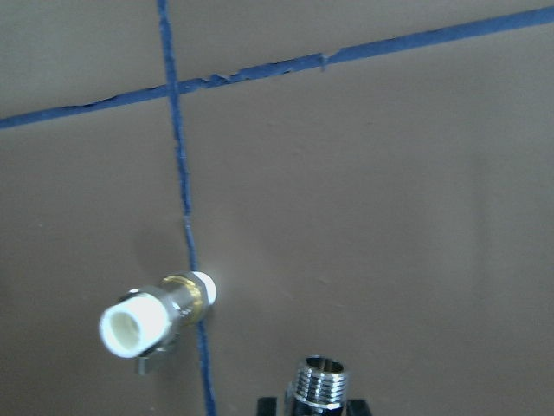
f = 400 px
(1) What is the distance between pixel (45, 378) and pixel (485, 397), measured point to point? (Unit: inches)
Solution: Approx. 15.1 inches.
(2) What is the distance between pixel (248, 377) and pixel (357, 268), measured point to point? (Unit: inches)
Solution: Approx. 5.0 inches.
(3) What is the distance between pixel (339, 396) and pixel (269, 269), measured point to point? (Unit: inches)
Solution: Approx. 7.1 inches.
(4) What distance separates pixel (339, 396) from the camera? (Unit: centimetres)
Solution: Approx. 13.9 centimetres.
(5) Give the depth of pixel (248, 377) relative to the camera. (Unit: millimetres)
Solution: Approx. 326 millimetres.
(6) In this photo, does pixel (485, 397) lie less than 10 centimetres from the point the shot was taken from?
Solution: No.
